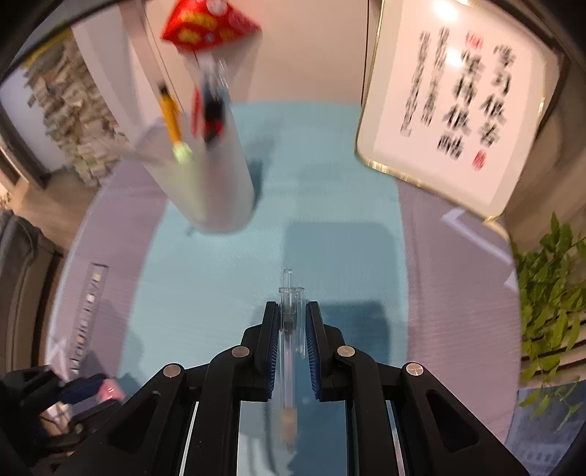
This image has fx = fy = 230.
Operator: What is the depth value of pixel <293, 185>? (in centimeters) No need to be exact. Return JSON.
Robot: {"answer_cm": 22}
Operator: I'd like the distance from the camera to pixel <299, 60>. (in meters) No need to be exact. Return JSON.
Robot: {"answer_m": 0.38}
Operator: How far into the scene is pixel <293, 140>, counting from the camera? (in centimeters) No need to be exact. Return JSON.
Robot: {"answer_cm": 26}
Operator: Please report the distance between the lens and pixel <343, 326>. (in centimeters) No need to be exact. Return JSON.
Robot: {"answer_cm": 16}
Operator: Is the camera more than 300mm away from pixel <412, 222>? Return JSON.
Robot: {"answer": false}
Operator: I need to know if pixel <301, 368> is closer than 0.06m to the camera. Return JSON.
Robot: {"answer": false}
